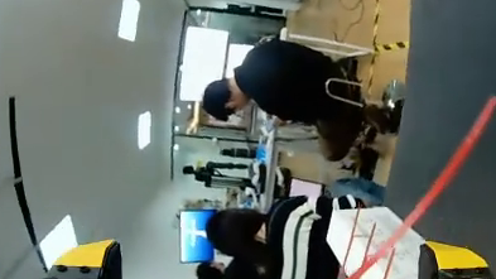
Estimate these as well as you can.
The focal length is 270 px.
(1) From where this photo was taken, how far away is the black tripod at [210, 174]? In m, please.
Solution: about 4.058 metres
